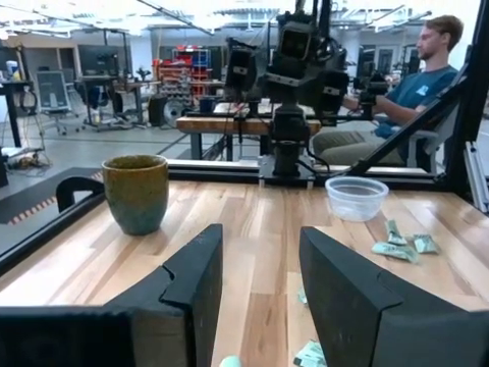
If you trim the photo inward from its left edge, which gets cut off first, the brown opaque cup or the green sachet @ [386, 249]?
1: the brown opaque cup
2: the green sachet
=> 1
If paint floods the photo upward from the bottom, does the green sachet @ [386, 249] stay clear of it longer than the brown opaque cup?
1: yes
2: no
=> 2
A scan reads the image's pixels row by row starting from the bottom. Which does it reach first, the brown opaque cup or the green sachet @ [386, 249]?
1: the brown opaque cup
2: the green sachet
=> 2
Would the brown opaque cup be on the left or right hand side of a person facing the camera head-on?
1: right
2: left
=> 1
